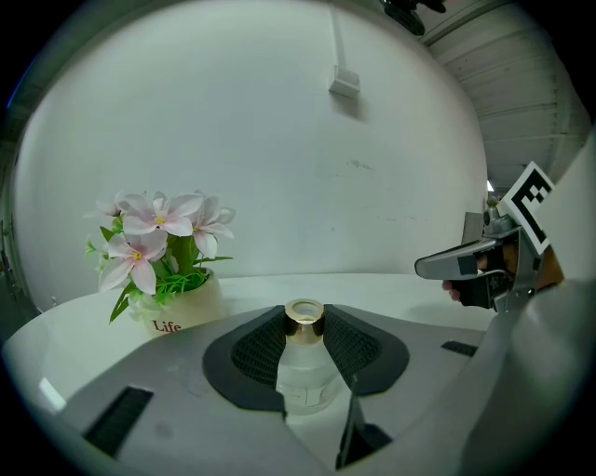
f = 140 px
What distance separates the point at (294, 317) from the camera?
About 9.0 centimetres from the camera.

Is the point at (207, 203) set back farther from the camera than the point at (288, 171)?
no

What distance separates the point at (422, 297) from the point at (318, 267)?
It's about 27.9 centimetres.

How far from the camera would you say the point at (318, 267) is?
It's 36.7 centimetres away.

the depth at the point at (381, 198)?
The depth is 37.8 centimetres.

